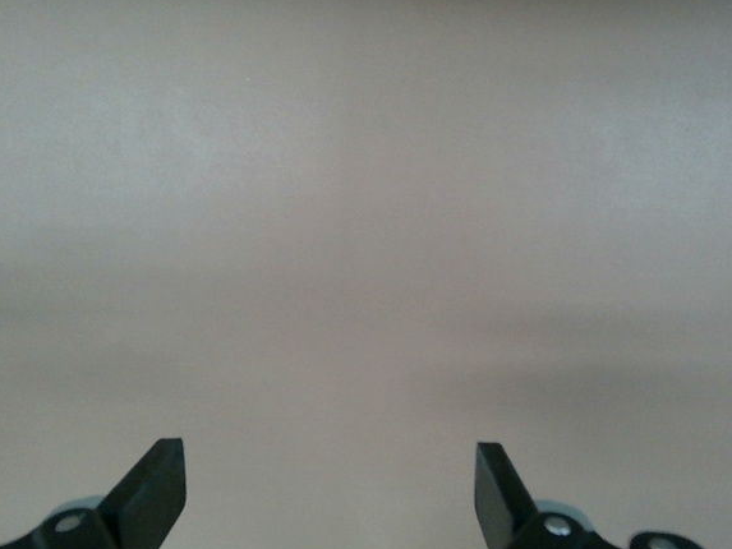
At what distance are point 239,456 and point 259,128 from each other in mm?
404

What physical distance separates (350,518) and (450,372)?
233mm

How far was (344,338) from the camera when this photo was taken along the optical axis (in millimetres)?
598

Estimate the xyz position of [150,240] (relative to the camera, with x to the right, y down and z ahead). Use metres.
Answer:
(-0.257, -0.040, 0.587)

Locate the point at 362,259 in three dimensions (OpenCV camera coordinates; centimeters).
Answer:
(-0.4, -1.7, 58.3)

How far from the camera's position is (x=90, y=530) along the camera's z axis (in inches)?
4.14

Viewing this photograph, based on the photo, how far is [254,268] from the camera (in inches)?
23.17

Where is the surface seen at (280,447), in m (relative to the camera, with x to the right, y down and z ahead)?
(-0.107, 0.217, 0.621)

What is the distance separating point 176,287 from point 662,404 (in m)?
0.606

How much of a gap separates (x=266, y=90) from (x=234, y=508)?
0.520m

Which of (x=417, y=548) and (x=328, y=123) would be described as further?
(x=417, y=548)

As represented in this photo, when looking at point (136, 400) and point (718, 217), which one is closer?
point (718, 217)

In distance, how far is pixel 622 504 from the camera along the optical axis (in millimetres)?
619

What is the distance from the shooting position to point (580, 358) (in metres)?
0.593

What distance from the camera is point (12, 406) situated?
62.2 cm

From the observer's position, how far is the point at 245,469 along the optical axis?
627 mm

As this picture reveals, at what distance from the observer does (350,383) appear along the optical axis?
60.6 cm

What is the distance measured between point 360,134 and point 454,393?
1.077 ft

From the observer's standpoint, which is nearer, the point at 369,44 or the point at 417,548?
the point at 369,44

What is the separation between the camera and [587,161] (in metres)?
0.559

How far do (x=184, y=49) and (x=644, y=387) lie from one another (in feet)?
2.199
